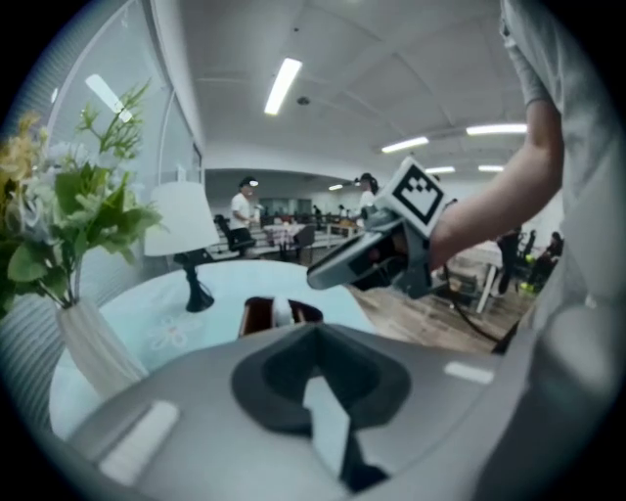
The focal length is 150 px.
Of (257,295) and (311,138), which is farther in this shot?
(311,138)

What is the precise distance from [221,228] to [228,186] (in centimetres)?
173.9

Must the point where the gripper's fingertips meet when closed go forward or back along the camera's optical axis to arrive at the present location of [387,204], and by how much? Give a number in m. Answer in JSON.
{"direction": "forward", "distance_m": 0.038}

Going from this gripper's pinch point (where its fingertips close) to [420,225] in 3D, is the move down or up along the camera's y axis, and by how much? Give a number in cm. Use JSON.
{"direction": "up", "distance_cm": 7.9}

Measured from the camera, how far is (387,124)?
2975mm

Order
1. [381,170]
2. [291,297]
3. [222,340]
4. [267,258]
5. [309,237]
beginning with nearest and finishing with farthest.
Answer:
[222,340] < [291,297] < [309,237] < [267,258] < [381,170]

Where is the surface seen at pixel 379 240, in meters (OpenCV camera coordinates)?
(0.069, -0.011, 0.150)

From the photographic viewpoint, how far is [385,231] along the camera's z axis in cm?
14.5

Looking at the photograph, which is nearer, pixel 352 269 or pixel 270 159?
pixel 352 269

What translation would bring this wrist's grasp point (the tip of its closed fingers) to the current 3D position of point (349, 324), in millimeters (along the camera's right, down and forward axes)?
(79, 132, 232)

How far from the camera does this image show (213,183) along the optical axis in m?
3.351

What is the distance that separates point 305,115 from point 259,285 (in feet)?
14.046

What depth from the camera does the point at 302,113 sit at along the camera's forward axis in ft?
9.516

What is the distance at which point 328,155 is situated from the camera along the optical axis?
3634 millimetres

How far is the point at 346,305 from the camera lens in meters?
0.419

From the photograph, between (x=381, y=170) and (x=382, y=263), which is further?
(x=381, y=170)

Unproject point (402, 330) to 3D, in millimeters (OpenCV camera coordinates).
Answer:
(852, 776, 1207)

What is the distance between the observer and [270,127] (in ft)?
9.188

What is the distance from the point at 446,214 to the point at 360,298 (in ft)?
6.067

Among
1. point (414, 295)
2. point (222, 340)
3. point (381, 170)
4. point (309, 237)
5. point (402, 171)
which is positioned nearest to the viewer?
point (402, 171)

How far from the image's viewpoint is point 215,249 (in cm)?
320.6

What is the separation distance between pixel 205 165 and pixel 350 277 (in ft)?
12.683

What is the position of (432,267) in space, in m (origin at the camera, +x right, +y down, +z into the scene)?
(0.156, 0.023, 0.164)

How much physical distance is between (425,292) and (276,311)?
0.659ft

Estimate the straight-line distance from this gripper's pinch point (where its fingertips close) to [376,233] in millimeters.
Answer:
110

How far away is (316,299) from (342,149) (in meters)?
4.592

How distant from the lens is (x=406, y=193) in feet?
0.428
